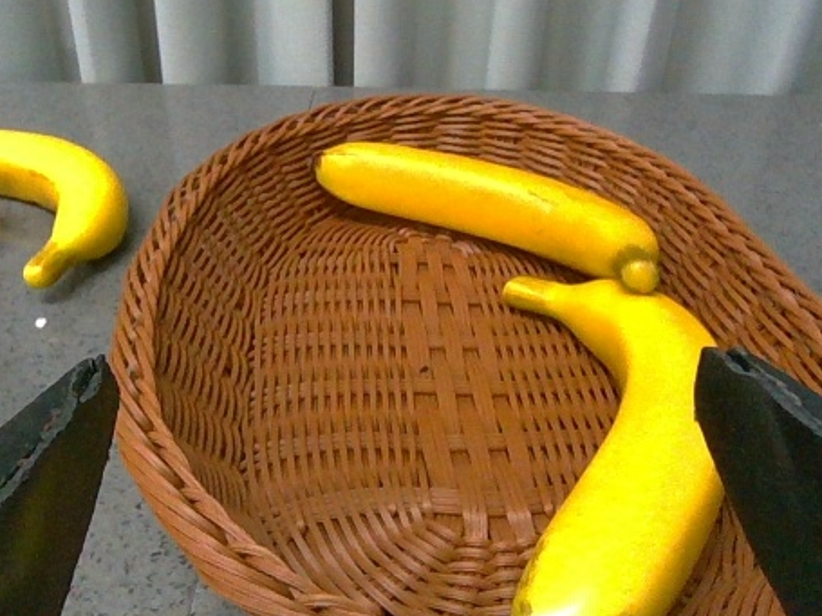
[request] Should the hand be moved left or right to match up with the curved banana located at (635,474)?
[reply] right
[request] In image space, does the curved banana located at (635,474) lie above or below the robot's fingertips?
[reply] below
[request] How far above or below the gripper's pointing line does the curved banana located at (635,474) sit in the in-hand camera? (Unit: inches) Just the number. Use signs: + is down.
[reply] 4.1
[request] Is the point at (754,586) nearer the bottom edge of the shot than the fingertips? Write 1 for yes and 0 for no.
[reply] 1
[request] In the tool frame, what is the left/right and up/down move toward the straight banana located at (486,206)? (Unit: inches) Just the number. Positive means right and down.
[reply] (2.9, 4.5)
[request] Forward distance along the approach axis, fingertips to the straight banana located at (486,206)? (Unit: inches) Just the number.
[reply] 9.6
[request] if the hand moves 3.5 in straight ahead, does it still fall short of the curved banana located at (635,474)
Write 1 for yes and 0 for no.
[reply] 0
